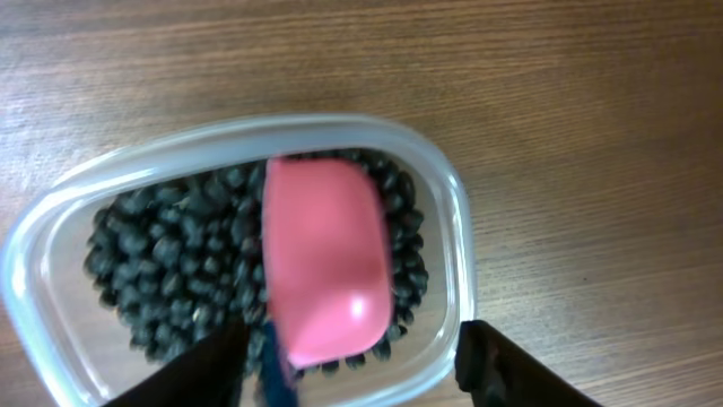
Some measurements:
The pink scoop: how long? Report lengths in cm. Answer in JSON.
Answer:
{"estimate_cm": 6.9}
Quick check: width of the pink scoop? Report lengths in cm. Answer in JSON.
Answer:
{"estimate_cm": 4.2}
